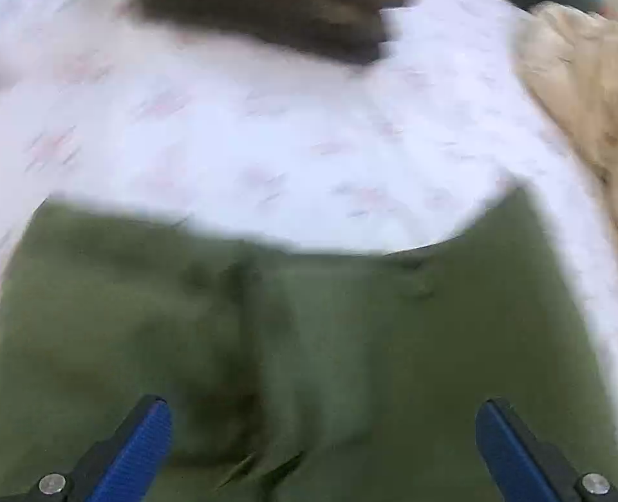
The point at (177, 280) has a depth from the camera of 23.8 cm.
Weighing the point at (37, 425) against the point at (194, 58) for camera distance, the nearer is the point at (37, 425).
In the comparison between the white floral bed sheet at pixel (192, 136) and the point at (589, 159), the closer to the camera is the white floral bed sheet at pixel (192, 136).
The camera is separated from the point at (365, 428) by 23.1 cm.
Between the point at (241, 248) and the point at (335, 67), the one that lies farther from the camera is the point at (335, 67).
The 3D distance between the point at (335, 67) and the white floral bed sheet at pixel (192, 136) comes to 20.1 cm.
